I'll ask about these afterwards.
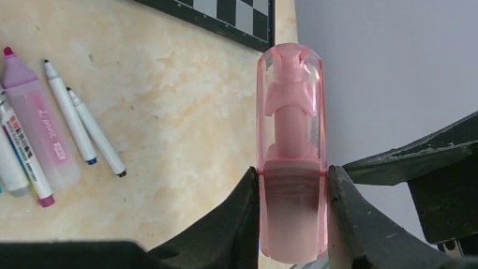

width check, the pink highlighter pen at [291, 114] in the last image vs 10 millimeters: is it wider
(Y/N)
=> Y
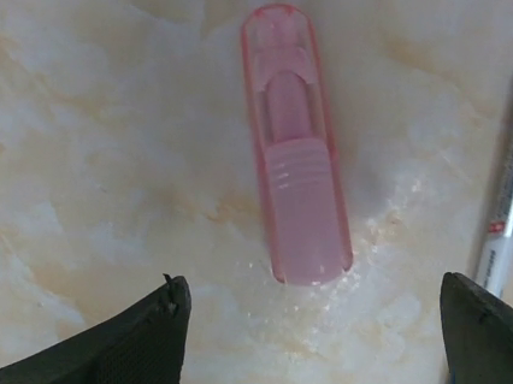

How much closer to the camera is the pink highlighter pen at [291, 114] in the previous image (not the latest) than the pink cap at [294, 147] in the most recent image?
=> 27 millimeters
